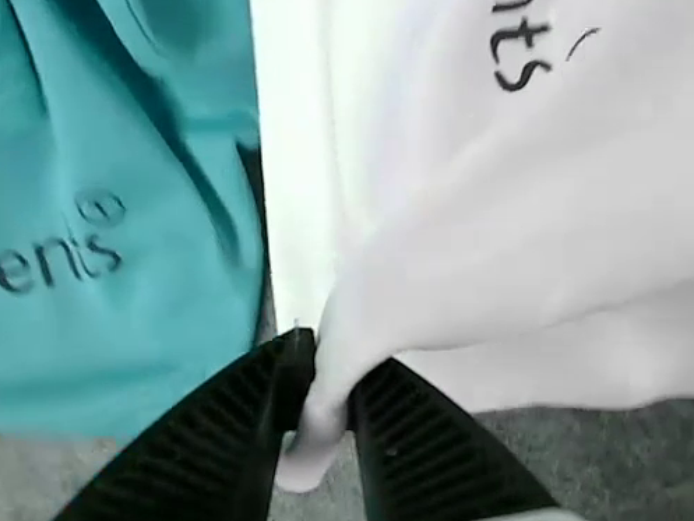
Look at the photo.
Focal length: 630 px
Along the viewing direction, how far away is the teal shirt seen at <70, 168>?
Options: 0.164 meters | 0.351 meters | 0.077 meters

0.164 meters

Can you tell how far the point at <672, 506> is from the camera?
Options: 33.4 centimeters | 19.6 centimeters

19.6 centimeters

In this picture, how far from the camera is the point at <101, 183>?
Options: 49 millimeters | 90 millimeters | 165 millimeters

165 millimeters

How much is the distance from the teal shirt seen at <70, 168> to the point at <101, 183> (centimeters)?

0.9 centimeters

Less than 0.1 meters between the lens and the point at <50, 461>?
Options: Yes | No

No

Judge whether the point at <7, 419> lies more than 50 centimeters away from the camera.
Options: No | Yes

No

